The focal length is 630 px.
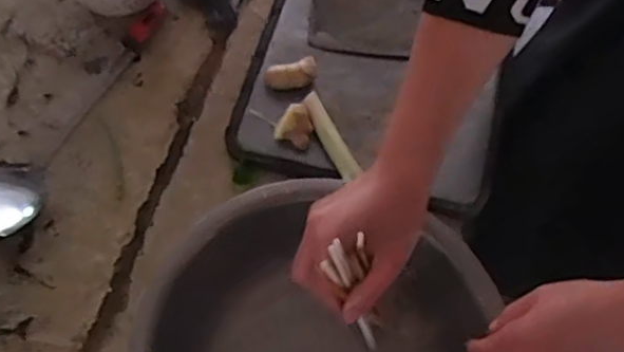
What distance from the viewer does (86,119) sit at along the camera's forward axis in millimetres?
761

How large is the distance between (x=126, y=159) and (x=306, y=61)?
244 millimetres

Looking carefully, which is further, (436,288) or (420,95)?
(436,288)

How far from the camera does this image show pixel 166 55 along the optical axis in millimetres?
804

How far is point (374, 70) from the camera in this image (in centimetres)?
77.6

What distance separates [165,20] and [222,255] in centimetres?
37.1

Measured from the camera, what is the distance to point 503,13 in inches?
17.09

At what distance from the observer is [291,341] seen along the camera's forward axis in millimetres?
619

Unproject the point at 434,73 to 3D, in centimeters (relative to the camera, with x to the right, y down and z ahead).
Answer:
(8.7, -7.3, 45.3)

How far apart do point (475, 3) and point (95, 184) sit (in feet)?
1.575

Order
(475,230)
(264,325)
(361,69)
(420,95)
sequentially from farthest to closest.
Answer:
(361,69) → (475,230) → (264,325) → (420,95)

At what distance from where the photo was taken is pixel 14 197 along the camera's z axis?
0.674 metres

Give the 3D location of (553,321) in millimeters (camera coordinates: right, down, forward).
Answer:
(178, 108, 476)

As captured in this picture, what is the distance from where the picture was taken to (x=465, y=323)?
627 mm

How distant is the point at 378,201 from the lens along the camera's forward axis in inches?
18.35

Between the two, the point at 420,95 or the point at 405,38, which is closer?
the point at 420,95

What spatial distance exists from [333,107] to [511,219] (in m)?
0.237

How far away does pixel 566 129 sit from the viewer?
0.647 metres

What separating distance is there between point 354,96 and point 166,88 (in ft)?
0.776

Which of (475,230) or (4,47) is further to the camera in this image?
(4,47)

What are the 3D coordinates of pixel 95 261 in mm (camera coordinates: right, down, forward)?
(-237, 94, 678)

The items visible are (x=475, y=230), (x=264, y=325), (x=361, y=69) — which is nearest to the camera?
(x=264, y=325)

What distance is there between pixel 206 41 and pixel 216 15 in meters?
0.039
